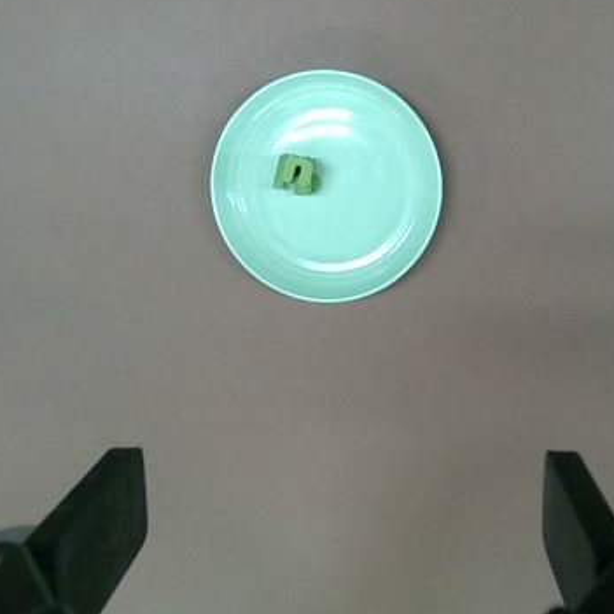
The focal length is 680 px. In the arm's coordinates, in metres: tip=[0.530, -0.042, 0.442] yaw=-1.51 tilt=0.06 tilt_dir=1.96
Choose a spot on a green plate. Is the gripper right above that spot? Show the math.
Green plate: pixel (382, 242)
Spot straight below the gripper: (403, 251)
Gap right in the image ≈ -0.019 m
Gap up in the image ≈ 0.007 m
Image right, in the arm's axes = (cos(yaw), sin(yaw)) = (cos(-1.51), sin(-1.51)) = (0.061, -0.998)
Image up, in the arm's axes = (-sin(yaw), cos(yaw)) = (0.998, 0.061)
Move = gap right · image right + gap up · image up = -0.019 · (0.061, -0.998) + 0.007 · (0.998, 0.061) = (0.006, 0.019) m
Target = tip + move = (0.530, -0.042) + (0.006, 0.019) = (0.536, -0.023) m
Distance to move = √(0.006² + 0.019²) = 0.01992 m
Lined up (within 0.02 m)? 0.01992 < 0.02, so yes
